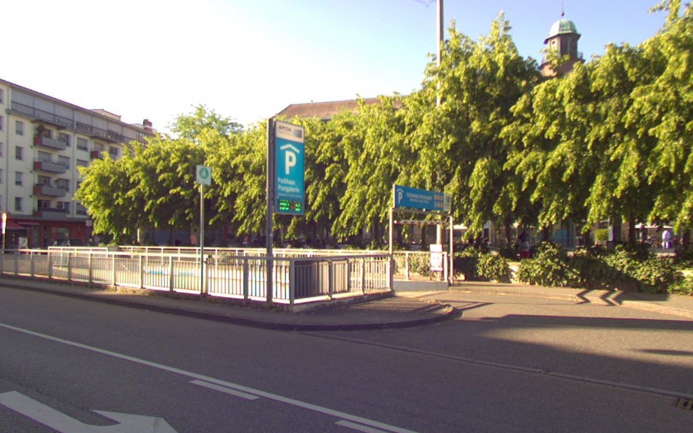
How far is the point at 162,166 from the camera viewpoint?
29854 millimetres

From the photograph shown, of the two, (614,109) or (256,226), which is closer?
(614,109)

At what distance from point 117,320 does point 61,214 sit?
194 ft

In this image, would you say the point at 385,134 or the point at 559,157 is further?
the point at 385,134

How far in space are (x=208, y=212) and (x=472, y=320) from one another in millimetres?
22283

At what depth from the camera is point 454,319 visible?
10.6 meters

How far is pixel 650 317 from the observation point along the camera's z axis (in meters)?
10.8

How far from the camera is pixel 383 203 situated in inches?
810

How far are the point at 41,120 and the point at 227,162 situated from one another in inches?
1760

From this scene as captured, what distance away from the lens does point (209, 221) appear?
1172 inches

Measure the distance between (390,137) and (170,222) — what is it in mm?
16036

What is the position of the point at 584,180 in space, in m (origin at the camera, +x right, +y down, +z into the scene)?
(6.37, -0.92, 14.95)

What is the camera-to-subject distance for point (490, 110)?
17943 millimetres

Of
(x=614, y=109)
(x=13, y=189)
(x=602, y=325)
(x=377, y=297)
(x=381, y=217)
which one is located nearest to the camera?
(x=602, y=325)

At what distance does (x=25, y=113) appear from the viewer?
57471 millimetres

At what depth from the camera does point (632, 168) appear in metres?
13.6

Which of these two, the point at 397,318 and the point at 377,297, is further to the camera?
the point at 377,297

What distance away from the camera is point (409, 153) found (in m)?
19.8

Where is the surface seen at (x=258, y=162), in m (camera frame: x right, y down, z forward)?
(-4.43, -2.66, 26.42)

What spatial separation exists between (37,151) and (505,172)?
59292 mm

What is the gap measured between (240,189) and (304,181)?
15.2 metres

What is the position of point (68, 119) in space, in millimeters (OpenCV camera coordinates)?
(-35176, -11980, 64430)

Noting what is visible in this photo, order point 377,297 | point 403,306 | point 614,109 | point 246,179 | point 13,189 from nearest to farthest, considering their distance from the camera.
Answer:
point 403,306 < point 377,297 < point 614,109 < point 246,179 < point 13,189
